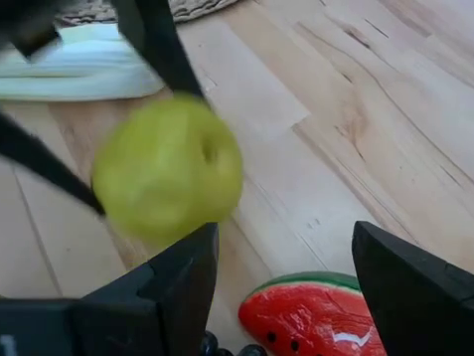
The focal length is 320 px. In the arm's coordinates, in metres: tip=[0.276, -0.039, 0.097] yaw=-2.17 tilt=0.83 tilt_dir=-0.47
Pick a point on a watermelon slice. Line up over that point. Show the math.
Watermelon slice: pixel (308, 313)
Going straight down, the gripper lands at: (297, 275)
Gap right in the picture ≈ 0.004 m
Gap up in the picture ≈ -0.019 m
Picture right, in the arm's axes = (cos(yaw), sin(yaw)) = (cos(-2.17), sin(-2.17)) = (-0.564, -0.826)
Picture up, in the arm's axes = (-sin(yaw), cos(yaw)) = (0.826, -0.564)
Move = gap right * picture right + gap up * picture up = 0.004 * (-0.564, -0.826) + (-0.019) * (0.826, -0.564) = (-0.018, 0.007) m
Goal = tip + move = (0.276, -0.039) + (-0.018, 0.007) = (0.258, -0.032) m
Length of the move = sqrt((-0.018)^2 + 0.007^2) = 0.019 m
Lined up before moving (within 0.02 m)? 0.019 < 0.02, so yes
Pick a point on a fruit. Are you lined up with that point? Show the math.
Fruit: pixel (169, 170)
Going straight down, the gripper lands at: (297, 275)
Gap right in the picture ≈ -0.051 m
Gap up in the picture ≈ 0.034 m
Picture right, in the arm's axes = (cos(yaw), sin(yaw)) = (cos(-2.17), sin(-2.17)) = (-0.564, -0.826)
Picture up, in the arm's axes = (-sin(yaw), cos(yaw)) = (0.826, -0.564)
Move = gap right * picture right + gap up * picture up = -0.051 * (-0.564, -0.826) + 0.034 * (0.826, -0.564) = (0.057, 0.023) m
Goal = tip + move = (0.276, -0.039) + (0.057, 0.023) = (0.333, -0.016) m
Length of the move = sqrt(0.057^2 + 0.023^2) = 0.061 m
Lined up (within 0.02 m)? 0.061 >= 0.02, so no
